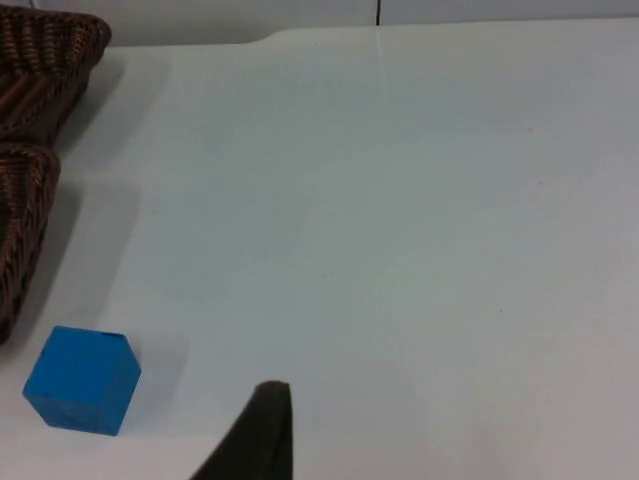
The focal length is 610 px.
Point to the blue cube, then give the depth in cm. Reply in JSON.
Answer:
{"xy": [83, 379], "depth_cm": 38.2}

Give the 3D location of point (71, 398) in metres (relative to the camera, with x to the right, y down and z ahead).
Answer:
(-0.151, 0.086, 0.375)

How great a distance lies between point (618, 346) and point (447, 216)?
0.548 feet

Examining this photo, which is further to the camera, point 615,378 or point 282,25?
point 282,25

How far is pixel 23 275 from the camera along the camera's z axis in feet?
1.451

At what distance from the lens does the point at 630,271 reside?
0.484 metres

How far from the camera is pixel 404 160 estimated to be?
0.573 meters

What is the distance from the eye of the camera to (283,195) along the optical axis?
54.7 cm

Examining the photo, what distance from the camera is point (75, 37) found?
622 millimetres

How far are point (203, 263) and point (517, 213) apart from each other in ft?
0.888

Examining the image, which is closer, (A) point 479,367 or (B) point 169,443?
(B) point 169,443

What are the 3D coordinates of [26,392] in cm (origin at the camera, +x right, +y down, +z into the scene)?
(-18.0, 8.3, 38.0)

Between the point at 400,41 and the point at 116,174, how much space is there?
35.5 cm

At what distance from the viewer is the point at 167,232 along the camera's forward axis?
1.713 ft

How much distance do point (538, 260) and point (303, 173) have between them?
0.220 m

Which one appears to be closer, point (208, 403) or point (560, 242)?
point (208, 403)

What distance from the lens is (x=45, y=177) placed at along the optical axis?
1.538 feet

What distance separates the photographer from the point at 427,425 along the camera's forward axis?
15.99 inches
